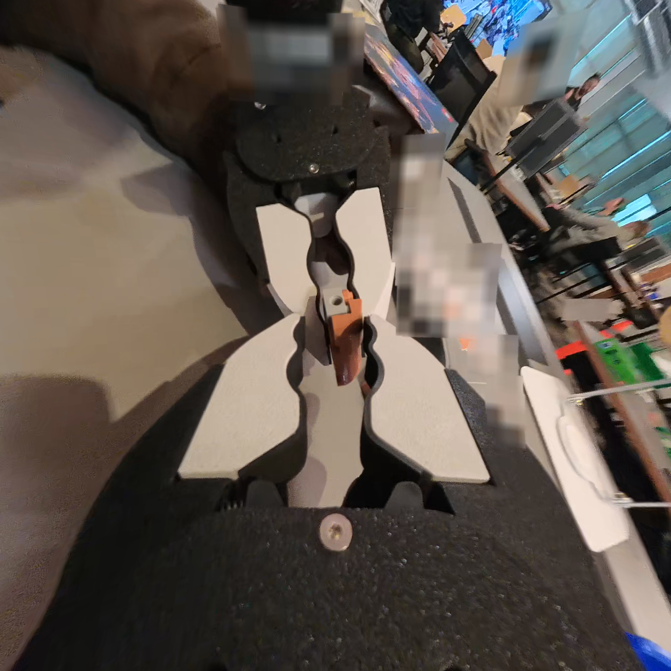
In terms of distance to the camera, between the surface at [132, 41] and the surface at [392, 465] the larger belongs to the surface at [132, 41].
The camera is separated from the surface at [451, 84] by 1827 mm.
The surface at [611, 100] sits 4780 mm from the camera.
From where the picture was taken, the surface at [599, 494] is about 381 mm away.
The distance from the surface at [611, 100] to the surface at [451, 84] is 5458 mm.
The depth of the surface at [195, 376] is 160 mm.
The depth of the surface at [319, 234] is 184 mm.
